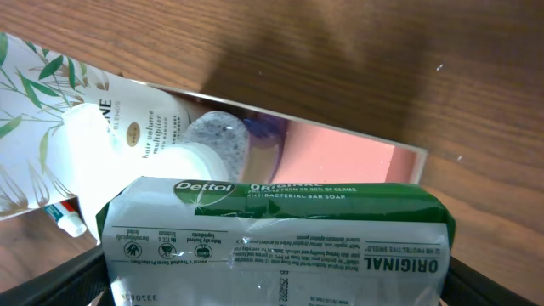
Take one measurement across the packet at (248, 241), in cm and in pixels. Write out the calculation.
Physical size ≈ 8.5 cm
Opposite edges: (102, 241), (451, 241)
Size in the image = 451 − 102 = 349 px
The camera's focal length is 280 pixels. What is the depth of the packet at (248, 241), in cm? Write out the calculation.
Depth = focal length × physical size / size in the image = 280 × 8.5 / 349 = 6.8 cm
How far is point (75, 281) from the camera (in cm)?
6.2
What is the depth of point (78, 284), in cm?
6.2
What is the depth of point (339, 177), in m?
0.239
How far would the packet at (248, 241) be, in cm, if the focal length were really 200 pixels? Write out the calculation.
Depth = focal length × physical size / size in the image = 200 × 8.5 / 349 = 4.9 cm
